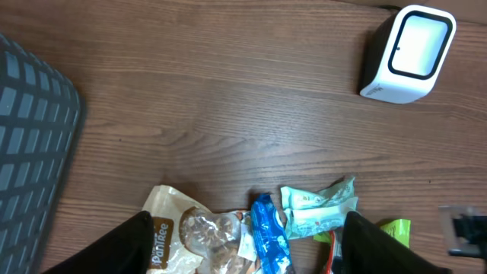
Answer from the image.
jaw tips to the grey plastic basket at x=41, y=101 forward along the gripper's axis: 19.0 cm
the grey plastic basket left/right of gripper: left
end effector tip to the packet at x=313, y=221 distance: 29.9 cm
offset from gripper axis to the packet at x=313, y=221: 10.2 cm right / 19.6 cm down
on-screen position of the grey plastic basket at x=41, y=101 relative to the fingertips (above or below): above
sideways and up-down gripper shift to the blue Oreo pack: 3.4 cm right / 19.8 cm down
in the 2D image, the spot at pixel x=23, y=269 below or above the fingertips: below
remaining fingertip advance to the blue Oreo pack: 18.6 cm
